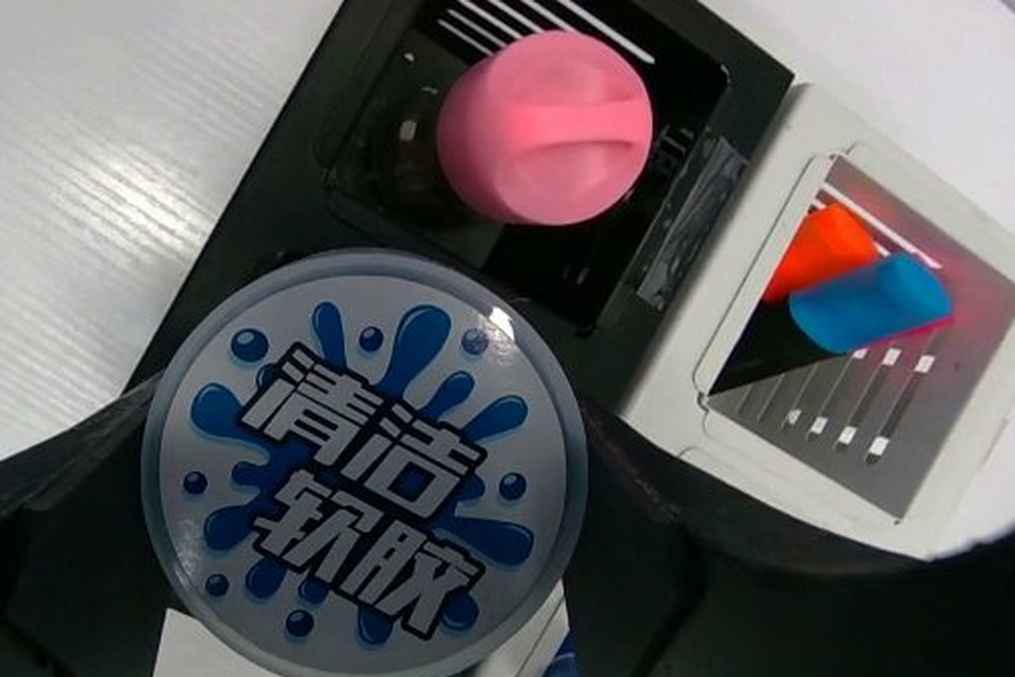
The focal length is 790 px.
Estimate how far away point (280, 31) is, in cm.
29.8
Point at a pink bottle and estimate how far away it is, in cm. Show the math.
Pixel: (544, 127)
Edges: (499, 51), (593, 216)
Span in the image = sqrt((593 - 499)**2 + (216 - 51)**2) = 190 px
Actual span ~ 4.1 cm
Distance from the camera = focal length * actual span / span in the image = 790 * 4.1 / 190 = 17.0 cm
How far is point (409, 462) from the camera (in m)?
0.112
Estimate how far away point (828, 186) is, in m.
0.225
